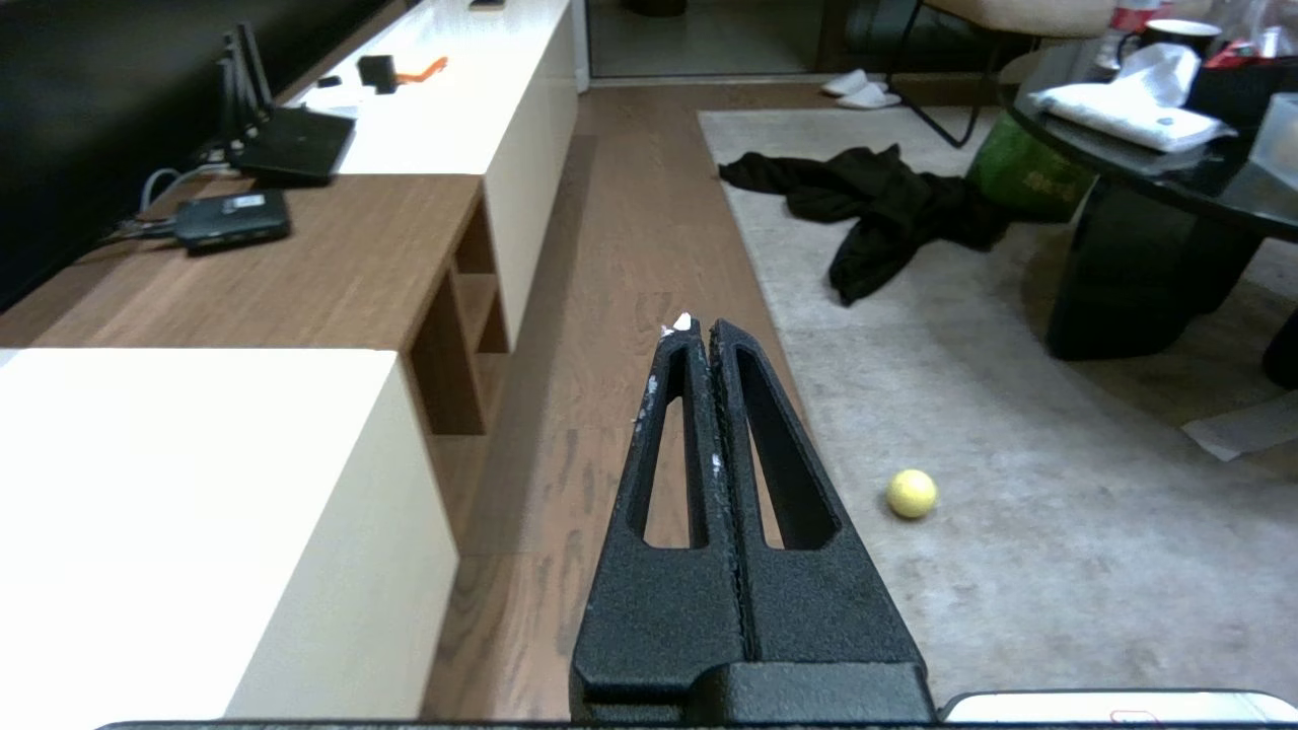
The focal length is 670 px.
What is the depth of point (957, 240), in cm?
153.6
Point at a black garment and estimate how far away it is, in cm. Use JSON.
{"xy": [913, 206], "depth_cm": 150.7}
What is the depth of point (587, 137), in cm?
206.8
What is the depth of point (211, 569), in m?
0.393
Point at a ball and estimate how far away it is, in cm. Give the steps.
Position in the image: (913, 490)
Opposite edges: (894, 476), (929, 511)
Size in pixels = √((929 - 894)² + (511 - 476)²) = 49 px
Real size ≈ 6.4 cm
Distance from the camera = focal length × real size / size in pixels = 670 × 6.4 / 49 = 87.5 cm
